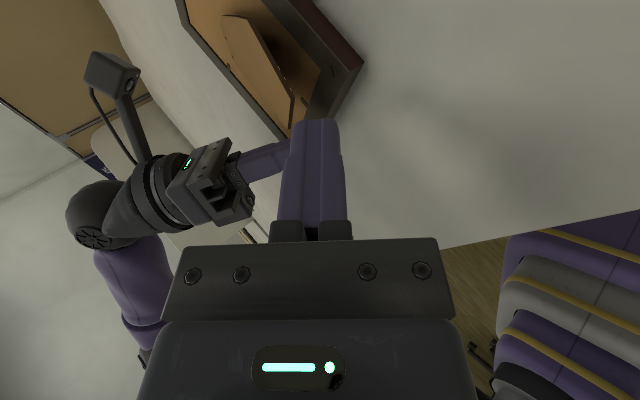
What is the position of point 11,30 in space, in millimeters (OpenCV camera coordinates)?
(-667, -366, 588)

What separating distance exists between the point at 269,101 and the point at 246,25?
4.4 centimetres

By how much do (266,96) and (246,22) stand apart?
0.146 ft

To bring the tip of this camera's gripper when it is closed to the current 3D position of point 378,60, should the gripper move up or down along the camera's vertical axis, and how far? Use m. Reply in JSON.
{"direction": "up", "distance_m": 0.039}

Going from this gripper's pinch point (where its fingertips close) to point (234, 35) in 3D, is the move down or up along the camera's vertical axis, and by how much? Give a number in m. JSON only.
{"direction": "up", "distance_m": 0.076}

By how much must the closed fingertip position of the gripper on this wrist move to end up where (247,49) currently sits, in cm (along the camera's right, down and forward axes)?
(-4.2, -5.9, 3.6)

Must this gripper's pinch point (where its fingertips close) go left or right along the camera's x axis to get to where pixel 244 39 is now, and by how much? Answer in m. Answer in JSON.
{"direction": "left", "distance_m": 0.042}

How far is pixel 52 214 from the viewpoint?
229.8 cm

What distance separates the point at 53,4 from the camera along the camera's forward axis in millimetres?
602

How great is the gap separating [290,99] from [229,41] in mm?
111

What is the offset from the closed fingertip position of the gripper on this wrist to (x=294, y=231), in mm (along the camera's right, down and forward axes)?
(-6, 41, -43)

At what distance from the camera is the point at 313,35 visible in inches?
5.57

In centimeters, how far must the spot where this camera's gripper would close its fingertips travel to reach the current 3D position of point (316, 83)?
5.5

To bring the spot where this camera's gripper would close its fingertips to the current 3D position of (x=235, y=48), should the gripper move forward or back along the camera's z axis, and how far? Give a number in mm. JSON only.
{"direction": "forward", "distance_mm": 67}

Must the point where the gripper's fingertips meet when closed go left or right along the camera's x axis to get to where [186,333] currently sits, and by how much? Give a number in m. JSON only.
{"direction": "left", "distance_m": 0.029}

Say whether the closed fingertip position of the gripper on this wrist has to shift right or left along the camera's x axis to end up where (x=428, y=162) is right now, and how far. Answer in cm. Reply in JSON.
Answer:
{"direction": "right", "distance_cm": 6.3}

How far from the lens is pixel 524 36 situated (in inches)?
3.48

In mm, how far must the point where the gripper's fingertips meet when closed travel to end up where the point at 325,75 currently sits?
48

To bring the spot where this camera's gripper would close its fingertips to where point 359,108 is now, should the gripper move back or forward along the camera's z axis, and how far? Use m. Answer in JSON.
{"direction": "forward", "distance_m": 0.043}

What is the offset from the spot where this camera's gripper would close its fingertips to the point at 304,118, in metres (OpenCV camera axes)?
(-0.010, -0.030, 0.076)
